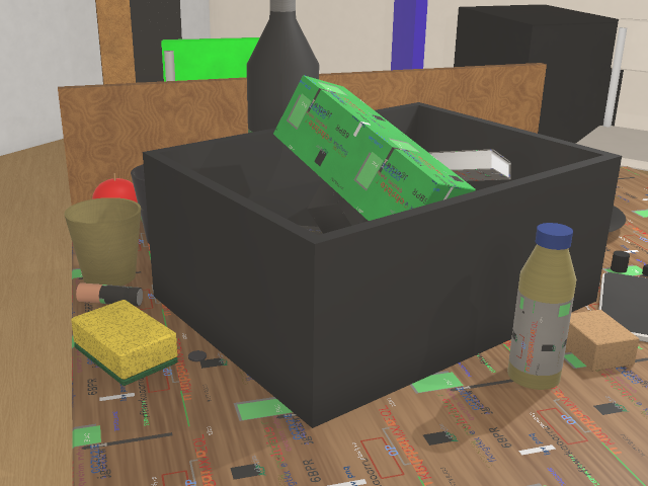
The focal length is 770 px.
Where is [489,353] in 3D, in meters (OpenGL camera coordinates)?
(0.164, -0.110, -0.773)

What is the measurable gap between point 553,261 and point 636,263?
35.9 cm

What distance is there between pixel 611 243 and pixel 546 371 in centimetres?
39.0

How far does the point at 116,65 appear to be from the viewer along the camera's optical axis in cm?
224.3

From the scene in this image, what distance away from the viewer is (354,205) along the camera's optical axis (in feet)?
2.469

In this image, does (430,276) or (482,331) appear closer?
(430,276)

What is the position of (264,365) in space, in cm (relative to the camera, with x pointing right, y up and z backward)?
(-5.4, -11.0, -69.7)

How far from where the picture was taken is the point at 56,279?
270.0cm

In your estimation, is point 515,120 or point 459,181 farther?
point 515,120

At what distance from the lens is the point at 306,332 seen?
62.7cm

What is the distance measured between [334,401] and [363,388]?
3.3cm

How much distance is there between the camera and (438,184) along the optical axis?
2.274 ft

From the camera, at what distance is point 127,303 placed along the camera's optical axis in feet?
2.568

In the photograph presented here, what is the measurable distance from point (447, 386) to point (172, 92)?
0.863m

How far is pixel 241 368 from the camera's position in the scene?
736mm

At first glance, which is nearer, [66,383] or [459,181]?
[459,181]

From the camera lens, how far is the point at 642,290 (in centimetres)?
89.2
